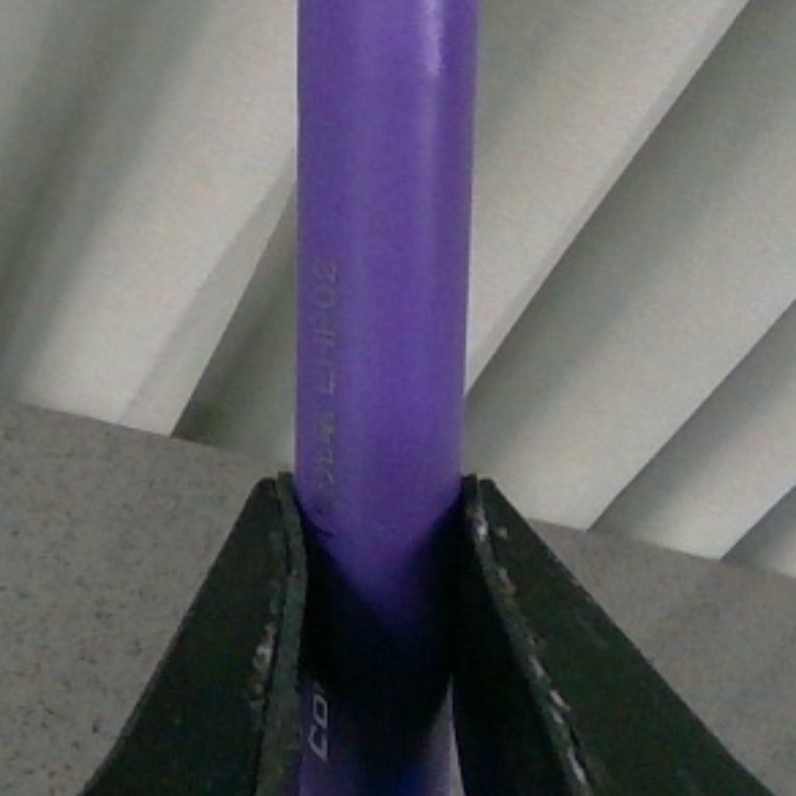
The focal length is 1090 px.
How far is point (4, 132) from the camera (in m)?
0.422
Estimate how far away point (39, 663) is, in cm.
36.0
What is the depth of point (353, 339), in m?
0.088
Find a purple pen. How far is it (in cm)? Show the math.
Position in the image: (391, 4)
Opposite edges: (297, 420), (460, 422)
Apparent size = sqrt((460 - 297)**2 + (422 - 420)**2) = 163 px
Real size ~ 1.4 cm
Distance = focal length * real size / apparent size = 1090 * 1.4 / 163 = 9.4 cm
